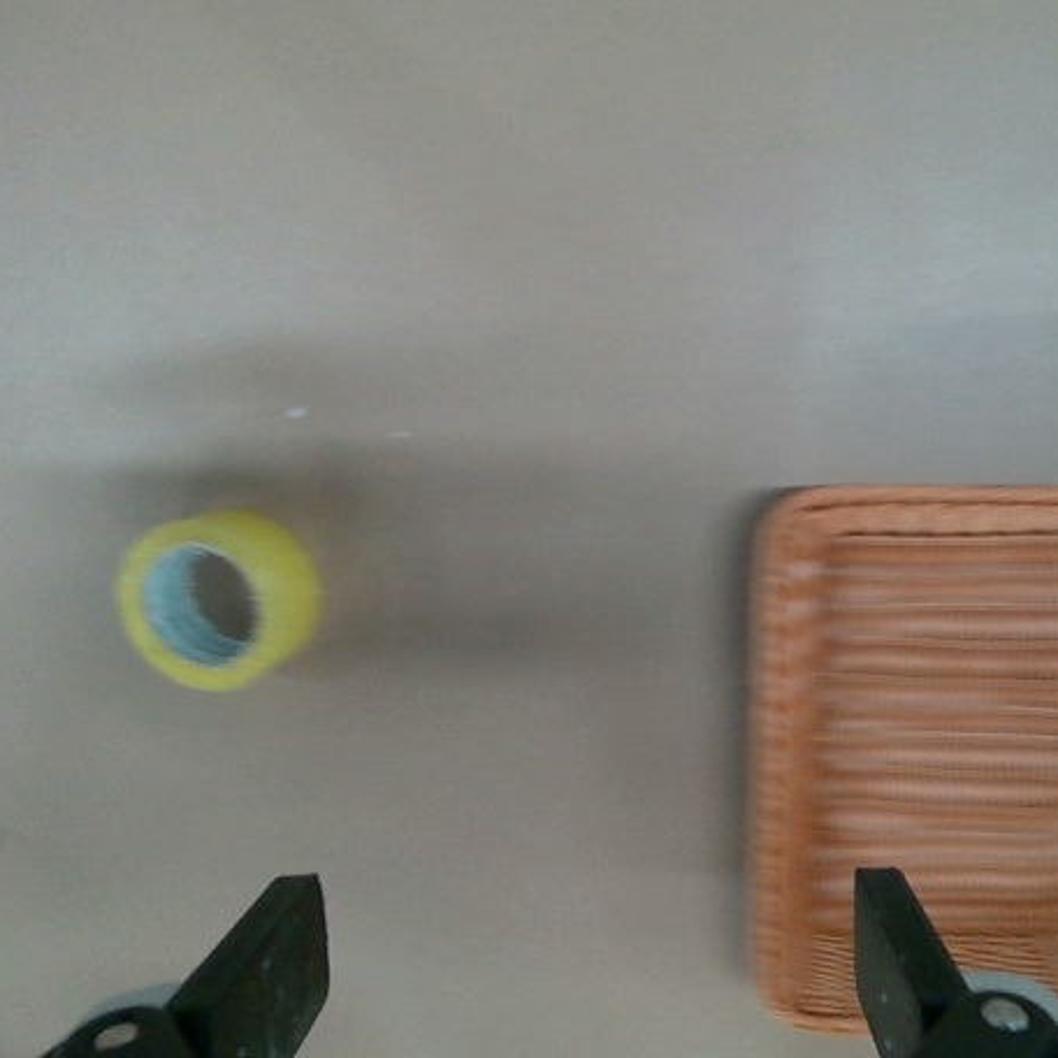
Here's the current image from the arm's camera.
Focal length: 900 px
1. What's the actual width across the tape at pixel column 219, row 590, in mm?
121 mm
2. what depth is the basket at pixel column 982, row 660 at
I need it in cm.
55.3 cm
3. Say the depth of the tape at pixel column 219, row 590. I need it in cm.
60.5 cm
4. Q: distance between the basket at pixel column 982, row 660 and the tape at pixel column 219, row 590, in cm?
50.2 cm
